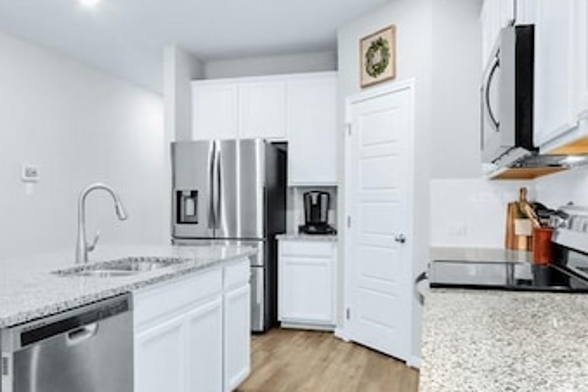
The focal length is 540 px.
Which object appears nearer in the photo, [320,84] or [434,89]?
[434,89]

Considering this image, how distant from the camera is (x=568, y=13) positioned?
1193mm

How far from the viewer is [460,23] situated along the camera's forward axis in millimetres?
3843

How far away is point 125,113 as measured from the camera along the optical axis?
20.9 feet

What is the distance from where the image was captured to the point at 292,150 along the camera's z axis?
16.4ft

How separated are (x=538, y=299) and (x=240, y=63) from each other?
173 inches

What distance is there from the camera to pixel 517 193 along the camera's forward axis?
11.8 ft

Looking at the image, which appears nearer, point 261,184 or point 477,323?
point 477,323

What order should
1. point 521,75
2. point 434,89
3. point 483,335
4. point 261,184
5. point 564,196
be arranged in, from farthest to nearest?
point 261,184
point 434,89
point 564,196
point 521,75
point 483,335

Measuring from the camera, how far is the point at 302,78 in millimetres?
4971

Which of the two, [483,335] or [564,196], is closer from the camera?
[483,335]

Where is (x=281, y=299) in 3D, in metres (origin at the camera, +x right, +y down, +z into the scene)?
(-0.12, 0.93, 4.80)

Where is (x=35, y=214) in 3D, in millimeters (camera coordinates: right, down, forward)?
(-2347, 167, 4787)

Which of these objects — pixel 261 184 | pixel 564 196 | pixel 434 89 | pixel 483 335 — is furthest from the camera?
pixel 261 184

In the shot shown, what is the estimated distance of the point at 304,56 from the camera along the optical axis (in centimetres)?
535

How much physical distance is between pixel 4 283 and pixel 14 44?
3515 mm

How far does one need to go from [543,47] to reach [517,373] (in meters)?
0.86

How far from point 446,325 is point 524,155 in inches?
28.1

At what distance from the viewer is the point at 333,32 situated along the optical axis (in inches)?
185

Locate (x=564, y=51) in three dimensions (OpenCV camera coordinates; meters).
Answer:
(0.58, -0.31, 1.22)

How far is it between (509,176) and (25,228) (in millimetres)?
3915

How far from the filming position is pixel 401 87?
3.89m

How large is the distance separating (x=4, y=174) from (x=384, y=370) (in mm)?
3424
